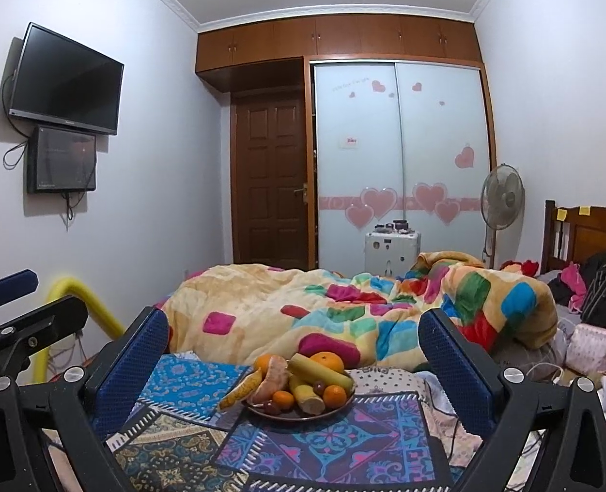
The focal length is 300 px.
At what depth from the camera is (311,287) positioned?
1183 mm

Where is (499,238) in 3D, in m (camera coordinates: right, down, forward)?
(1.471, -0.038, 1.892)

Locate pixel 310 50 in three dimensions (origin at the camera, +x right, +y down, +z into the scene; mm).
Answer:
(74, -1606, 2096)

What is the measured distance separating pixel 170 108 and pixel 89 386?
2428 mm

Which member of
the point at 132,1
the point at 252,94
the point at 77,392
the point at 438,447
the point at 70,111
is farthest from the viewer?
the point at 252,94

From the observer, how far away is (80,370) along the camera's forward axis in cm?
7.1

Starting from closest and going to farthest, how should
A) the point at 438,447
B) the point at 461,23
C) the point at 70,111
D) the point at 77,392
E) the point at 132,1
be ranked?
the point at 77,392
the point at 438,447
the point at 70,111
the point at 132,1
the point at 461,23

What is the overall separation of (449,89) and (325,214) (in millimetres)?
1496

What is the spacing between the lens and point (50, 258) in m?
1.017

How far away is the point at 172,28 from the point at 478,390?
2728 mm

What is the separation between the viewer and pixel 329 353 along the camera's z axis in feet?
1.667

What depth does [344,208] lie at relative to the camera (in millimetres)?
2324

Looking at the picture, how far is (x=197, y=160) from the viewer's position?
2.511 m

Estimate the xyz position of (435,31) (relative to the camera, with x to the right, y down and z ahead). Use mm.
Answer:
(1163, -1800, 1886)

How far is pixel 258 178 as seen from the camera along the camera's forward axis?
3.000 metres

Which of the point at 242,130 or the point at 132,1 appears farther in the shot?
the point at 242,130

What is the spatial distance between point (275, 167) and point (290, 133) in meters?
0.382

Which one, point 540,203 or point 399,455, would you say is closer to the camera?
point 399,455

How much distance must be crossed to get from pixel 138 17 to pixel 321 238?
2.199m

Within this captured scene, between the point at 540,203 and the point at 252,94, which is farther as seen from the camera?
the point at 252,94

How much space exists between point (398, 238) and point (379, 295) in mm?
800

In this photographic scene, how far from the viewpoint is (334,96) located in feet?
7.193

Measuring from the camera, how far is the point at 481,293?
0.736 meters
